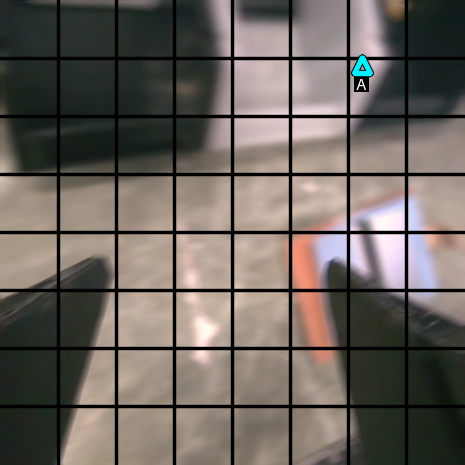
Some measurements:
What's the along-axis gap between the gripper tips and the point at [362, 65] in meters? 0.184
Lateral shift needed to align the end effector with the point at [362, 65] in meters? 0.089 to the right
